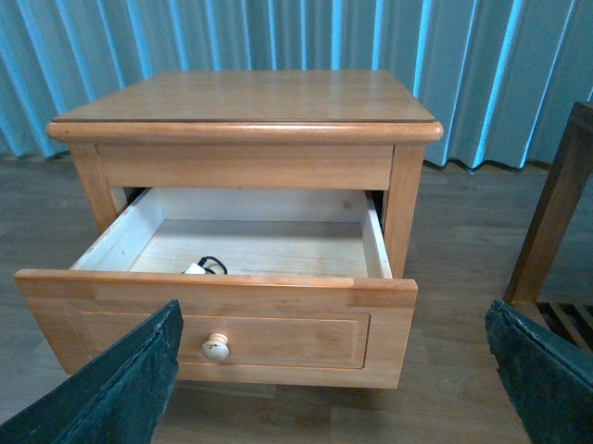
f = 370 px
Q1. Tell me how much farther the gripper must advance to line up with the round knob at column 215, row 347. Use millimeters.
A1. I'd say 165 mm.

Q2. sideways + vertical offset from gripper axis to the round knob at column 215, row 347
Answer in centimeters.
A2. It's 8.5 cm left and 20.0 cm down.

